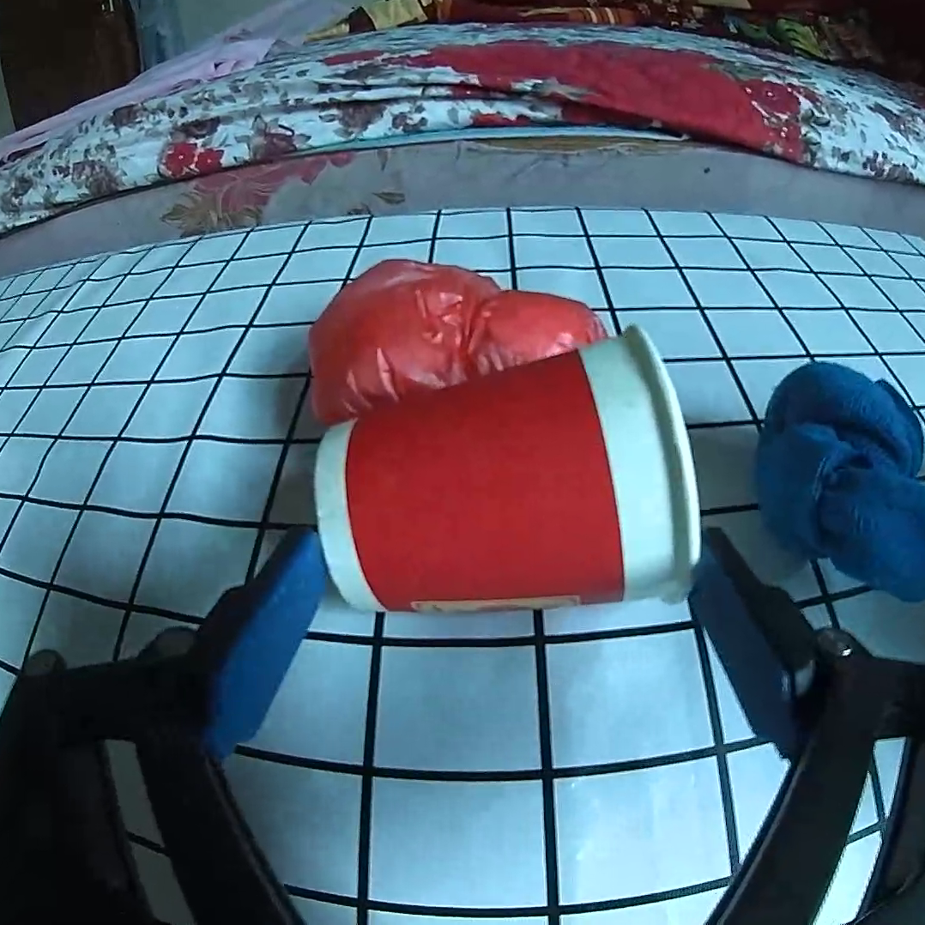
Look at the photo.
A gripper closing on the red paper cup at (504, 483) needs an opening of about 5 centimeters.
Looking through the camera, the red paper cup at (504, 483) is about 10 centimeters away.
